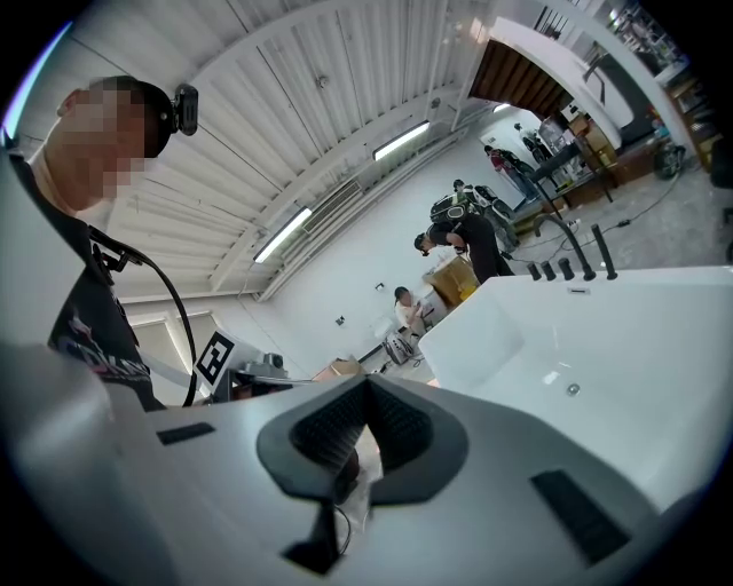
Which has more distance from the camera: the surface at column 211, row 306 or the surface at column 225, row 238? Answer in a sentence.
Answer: I think the surface at column 211, row 306.
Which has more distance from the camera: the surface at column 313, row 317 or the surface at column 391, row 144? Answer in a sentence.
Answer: I think the surface at column 313, row 317.
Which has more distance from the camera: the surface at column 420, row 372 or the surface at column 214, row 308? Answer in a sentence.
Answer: I think the surface at column 214, row 308.
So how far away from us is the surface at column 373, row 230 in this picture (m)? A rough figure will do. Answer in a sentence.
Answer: The depth is 3.3 meters.
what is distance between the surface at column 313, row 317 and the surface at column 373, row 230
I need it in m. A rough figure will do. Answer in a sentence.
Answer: It comes to 2.2 meters.
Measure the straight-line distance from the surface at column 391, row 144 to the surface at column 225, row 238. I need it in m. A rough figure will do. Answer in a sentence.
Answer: It comes to 2.6 meters.
